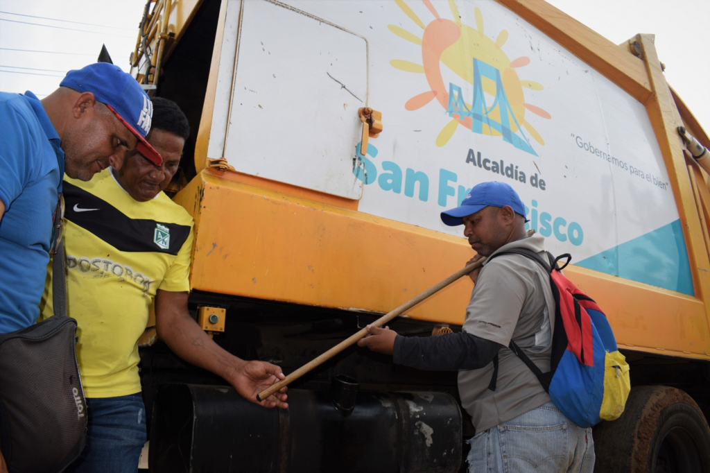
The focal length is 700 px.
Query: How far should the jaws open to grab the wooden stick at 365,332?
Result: Around 0.02 meters.
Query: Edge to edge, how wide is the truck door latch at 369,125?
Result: Around 0.07 meters.
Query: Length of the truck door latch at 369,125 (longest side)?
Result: Around 0.16 meters.
